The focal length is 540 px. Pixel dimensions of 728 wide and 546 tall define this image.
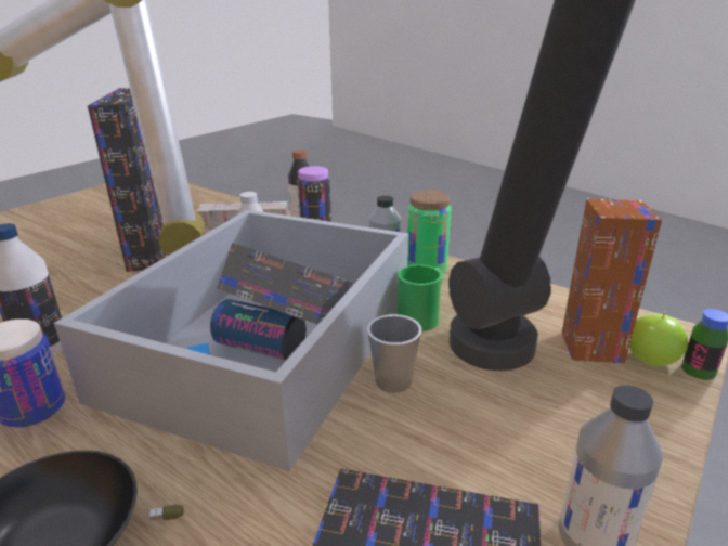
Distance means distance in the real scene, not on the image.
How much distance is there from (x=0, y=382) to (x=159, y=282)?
224mm

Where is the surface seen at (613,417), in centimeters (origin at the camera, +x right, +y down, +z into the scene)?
(20.4, 11.8, 43.9)

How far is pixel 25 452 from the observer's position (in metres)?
0.61

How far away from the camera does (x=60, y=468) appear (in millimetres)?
556

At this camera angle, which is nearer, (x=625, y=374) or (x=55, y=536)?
(x=55, y=536)

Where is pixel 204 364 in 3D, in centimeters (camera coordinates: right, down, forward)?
(-16.5, 9.4, 56.0)

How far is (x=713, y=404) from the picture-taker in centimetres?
66.9

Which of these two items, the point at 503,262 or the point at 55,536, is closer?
the point at 55,536

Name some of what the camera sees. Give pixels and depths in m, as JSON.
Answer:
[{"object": "box", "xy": [128, 179], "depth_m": 0.936}, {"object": "jar", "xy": [17, 373], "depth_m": 0.613}, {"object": "can", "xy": [257, 328], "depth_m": 0.732}, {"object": "bottle", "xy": [22, 284], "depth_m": 0.719}]

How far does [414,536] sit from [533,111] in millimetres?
438

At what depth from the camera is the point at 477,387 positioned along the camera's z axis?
70.4 centimetres

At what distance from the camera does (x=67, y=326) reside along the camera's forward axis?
0.62 metres

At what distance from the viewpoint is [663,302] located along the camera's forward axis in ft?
8.49

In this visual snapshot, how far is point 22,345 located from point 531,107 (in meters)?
0.61

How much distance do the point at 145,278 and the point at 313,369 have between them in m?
0.30

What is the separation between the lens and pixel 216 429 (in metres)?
0.60

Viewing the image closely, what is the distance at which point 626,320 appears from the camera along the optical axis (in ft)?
2.35

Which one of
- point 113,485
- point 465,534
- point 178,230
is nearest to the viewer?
point 465,534
